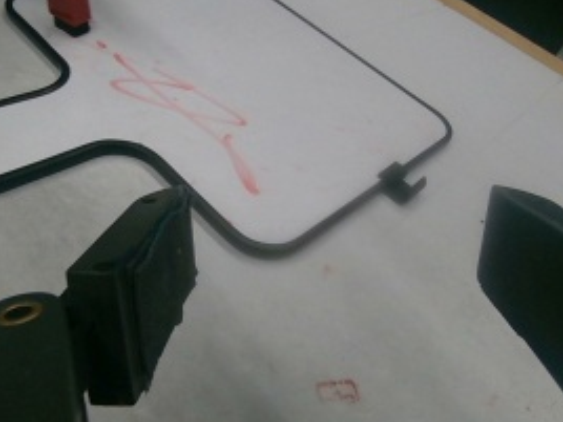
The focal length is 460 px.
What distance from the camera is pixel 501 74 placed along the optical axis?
13.03 inches

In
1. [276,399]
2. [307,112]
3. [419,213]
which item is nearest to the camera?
[276,399]

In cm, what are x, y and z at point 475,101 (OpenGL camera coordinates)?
(12.8, 7.2, -29.3)

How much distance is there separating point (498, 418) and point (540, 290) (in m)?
0.094

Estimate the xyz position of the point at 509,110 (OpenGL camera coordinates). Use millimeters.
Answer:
(153, 68, -298)

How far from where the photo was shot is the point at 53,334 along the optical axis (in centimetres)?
6.2

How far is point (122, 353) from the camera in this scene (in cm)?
6.9

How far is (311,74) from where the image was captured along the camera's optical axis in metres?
0.257

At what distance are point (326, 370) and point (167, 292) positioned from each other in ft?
0.273

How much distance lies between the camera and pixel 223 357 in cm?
14.3

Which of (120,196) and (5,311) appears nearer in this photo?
(5,311)

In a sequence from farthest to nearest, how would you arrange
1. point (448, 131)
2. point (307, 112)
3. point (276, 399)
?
point (448, 131)
point (307, 112)
point (276, 399)

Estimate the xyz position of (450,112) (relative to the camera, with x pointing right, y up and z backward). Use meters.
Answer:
(0.104, 0.061, -0.276)

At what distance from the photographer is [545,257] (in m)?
0.079

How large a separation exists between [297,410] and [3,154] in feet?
0.446

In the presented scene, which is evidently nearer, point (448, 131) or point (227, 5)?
point (448, 131)

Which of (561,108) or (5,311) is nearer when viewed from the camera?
(5,311)

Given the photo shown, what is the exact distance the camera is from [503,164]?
0.253 metres

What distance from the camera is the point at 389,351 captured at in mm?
158

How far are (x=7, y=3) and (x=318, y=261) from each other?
0.668ft

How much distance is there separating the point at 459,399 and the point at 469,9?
0.443 meters

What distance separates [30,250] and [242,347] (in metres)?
0.075

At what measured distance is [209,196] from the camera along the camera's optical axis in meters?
0.180
